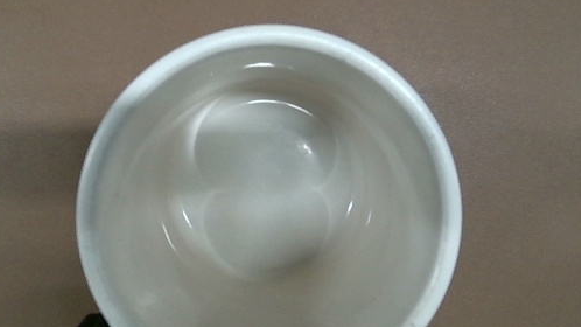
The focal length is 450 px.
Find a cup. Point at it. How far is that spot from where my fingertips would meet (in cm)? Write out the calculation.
Where the fingertips would meet: pixel (240, 321), depth ≈ 16.4 cm
Cup: pixel (271, 199), depth ≈ 19.0 cm
Ahead = object depth − fingertip depth = 19.0 − 16.4 = 2.6 cm
Right of the fingertips ≈ 1.1 cm
Down from the fingertips ≈ -4.2 cm
Straight-line distance = √(ahead² + right² + down²) = √(2.6² + 1.1² + (-4.2)²) = 5.1 cm
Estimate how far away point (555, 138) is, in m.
0.194
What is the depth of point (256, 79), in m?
0.169
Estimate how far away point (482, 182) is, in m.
0.195
